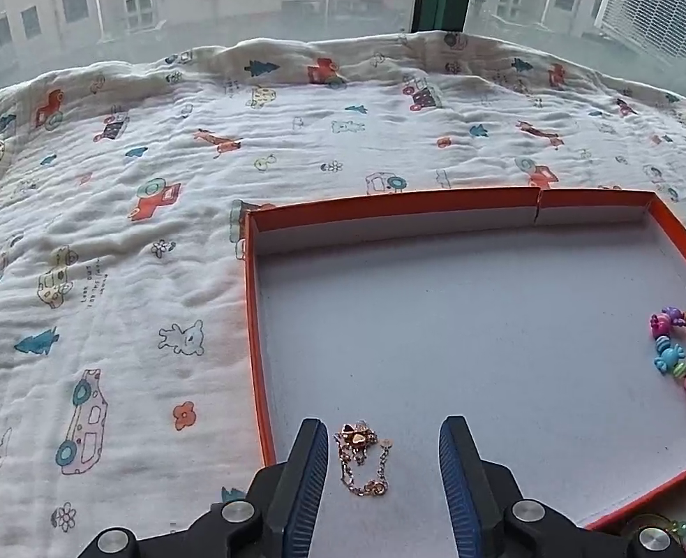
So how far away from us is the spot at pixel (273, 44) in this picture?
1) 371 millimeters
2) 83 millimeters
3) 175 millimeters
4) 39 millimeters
1) 371 millimeters
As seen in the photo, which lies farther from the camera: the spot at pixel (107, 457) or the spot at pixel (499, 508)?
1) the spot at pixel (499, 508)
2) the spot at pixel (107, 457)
2) the spot at pixel (107, 457)
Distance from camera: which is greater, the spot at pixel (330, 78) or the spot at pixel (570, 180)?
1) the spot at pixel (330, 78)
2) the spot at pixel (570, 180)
1) the spot at pixel (330, 78)
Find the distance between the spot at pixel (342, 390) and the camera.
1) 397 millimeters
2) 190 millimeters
2) 190 millimeters
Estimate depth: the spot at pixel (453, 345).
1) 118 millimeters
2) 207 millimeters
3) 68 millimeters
2) 207 millimeters
